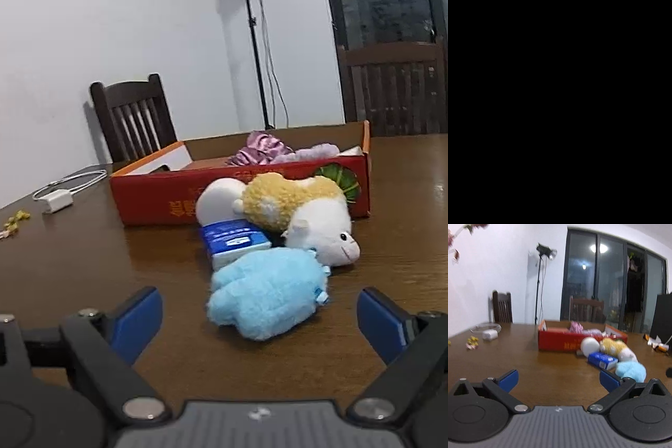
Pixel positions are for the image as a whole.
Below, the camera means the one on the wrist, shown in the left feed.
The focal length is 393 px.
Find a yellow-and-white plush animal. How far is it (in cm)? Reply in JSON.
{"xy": [302, 206], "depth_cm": 35.2}
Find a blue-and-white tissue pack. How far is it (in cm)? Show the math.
Pixel: (234, 237)
Endpoints: (206, 250), (263, 232)
Size in the image = sqrt((263 - 206)**2 + (250 - 232)**2) = 60 px
True size ~ 5.4 cm
Depth = focal length * true size / size in the image = 393 * 5.4 / 60 = 35.4 cm
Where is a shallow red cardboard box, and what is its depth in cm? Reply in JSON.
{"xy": [155, 198], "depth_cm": 47.3}
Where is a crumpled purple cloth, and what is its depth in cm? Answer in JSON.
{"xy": [263, 145], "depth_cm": 59.5}
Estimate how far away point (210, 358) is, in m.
0.241
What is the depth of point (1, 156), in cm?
76.9
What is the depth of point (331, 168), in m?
0.403
